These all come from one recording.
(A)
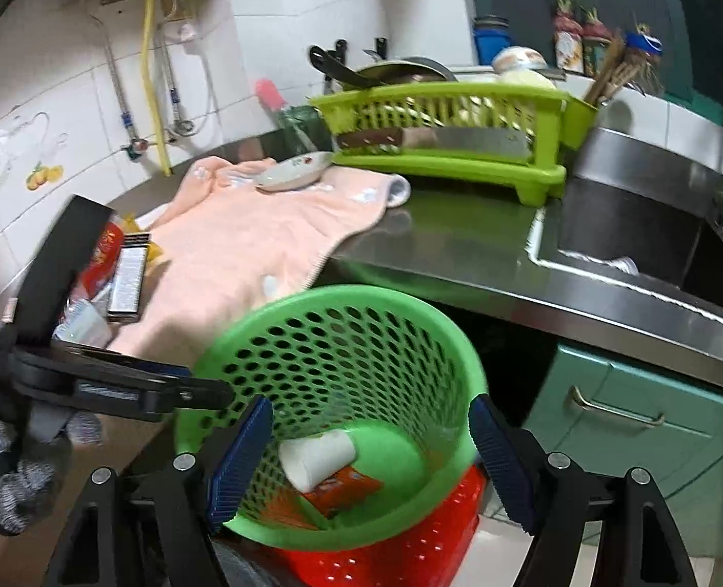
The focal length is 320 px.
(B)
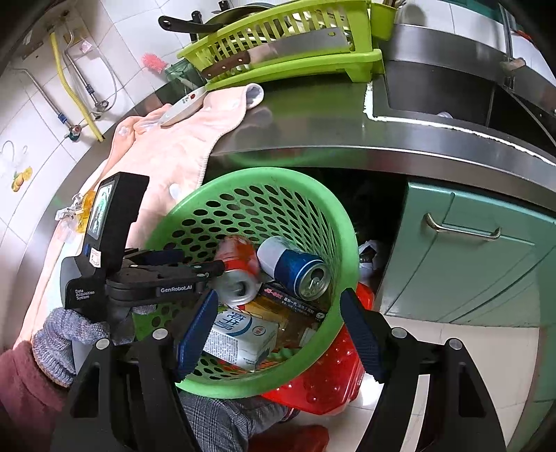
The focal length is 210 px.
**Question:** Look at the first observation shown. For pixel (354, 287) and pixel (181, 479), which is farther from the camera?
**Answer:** pixel (354, 287)

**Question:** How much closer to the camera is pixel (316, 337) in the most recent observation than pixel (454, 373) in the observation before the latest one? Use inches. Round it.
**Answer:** 5

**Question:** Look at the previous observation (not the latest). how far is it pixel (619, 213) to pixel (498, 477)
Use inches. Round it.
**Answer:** 26

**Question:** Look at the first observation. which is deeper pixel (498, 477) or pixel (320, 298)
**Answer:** pixel (320, 298)

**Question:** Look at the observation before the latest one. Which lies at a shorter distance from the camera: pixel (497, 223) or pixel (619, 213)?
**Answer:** pixel (497, 223)

